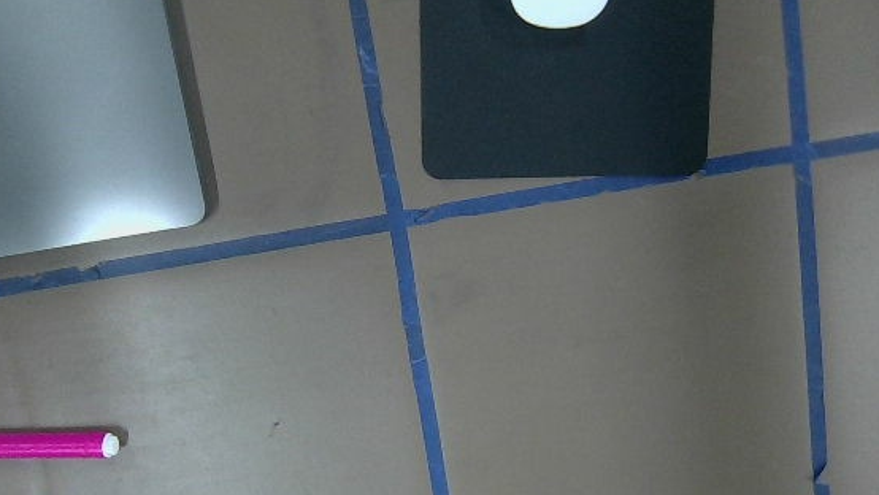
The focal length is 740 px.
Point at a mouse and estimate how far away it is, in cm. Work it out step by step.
Pixel: (549, 2)
Opposite edges: (513, 3), (606, 3)
Apparent size = 606 - 513 = 93 px
Real size ≈ 5.0 cm
Depth = focal length * real size / apparent size = 740 * 5.0 / 93 = 39.8 cm
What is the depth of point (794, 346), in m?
0.447
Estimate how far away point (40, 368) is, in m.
0.448
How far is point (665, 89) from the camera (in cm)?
41.8
